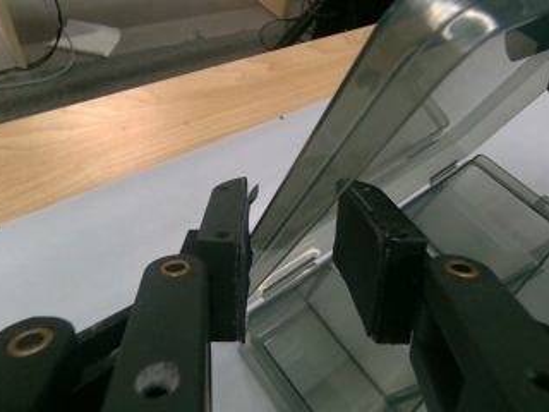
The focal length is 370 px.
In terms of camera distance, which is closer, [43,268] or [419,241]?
[419,241]

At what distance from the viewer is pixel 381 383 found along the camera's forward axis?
181mm

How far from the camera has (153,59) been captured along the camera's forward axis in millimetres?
1431

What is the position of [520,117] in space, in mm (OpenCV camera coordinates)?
(234, -84, 364)

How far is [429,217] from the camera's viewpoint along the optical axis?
237 millimetres

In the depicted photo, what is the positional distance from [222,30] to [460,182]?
5.374 ft

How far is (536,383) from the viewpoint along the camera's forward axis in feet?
0.17

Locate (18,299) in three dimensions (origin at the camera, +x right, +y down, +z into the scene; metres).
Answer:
(-0.125, 0.045, 0.173)

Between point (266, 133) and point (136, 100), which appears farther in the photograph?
point (136, 100)

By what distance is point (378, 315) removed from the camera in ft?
0.25

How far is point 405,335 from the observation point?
0.08 meters

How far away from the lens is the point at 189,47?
5.006 feet

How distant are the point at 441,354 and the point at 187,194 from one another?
0.19 metres

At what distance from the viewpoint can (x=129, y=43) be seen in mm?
1455

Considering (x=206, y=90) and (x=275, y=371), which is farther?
(x=206, y=90)

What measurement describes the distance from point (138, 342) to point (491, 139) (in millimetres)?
359

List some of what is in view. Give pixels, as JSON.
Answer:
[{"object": "tilted lid", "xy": [405, 110]}]

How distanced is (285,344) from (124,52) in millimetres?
1516
